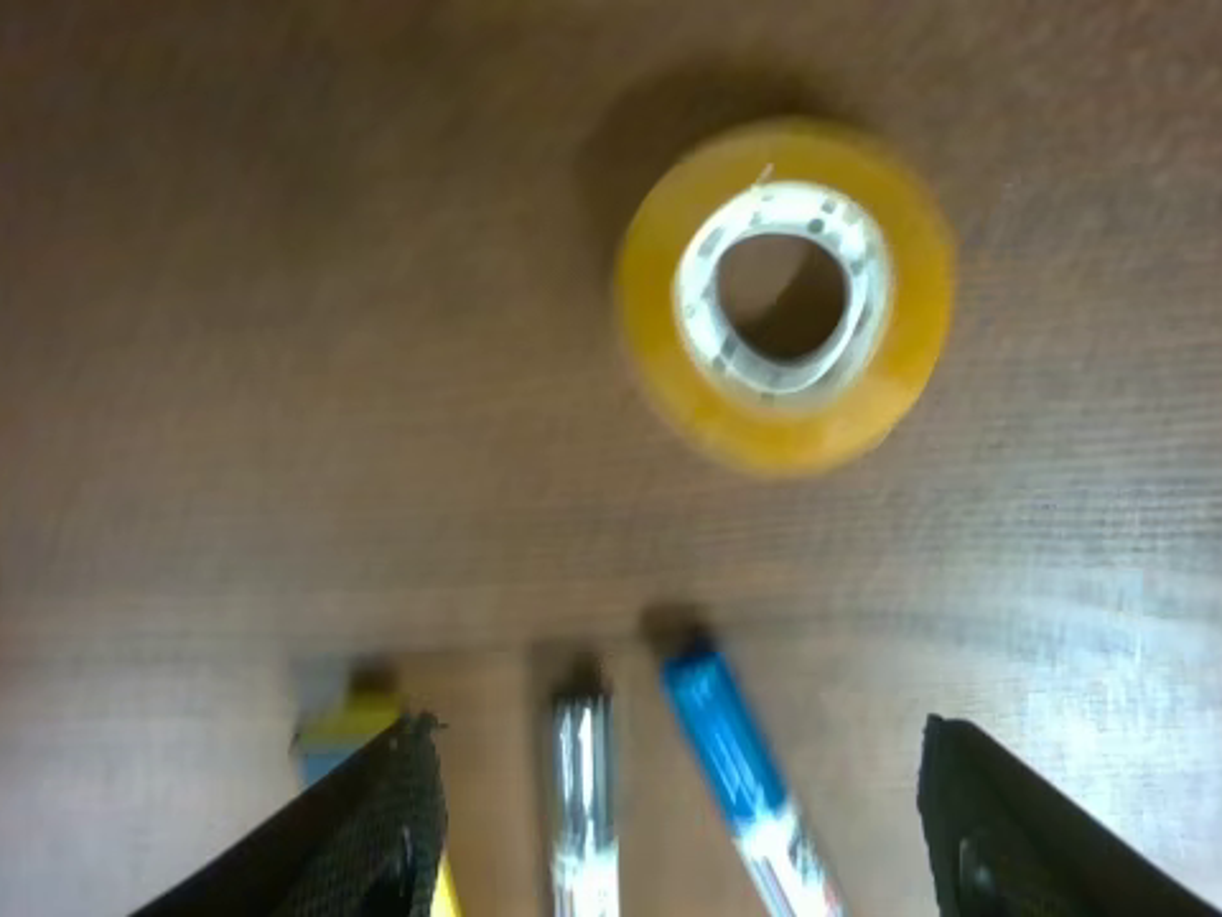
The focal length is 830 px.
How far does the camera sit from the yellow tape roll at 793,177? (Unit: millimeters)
132 millimeters.

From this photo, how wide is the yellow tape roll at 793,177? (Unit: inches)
2.2 inches.

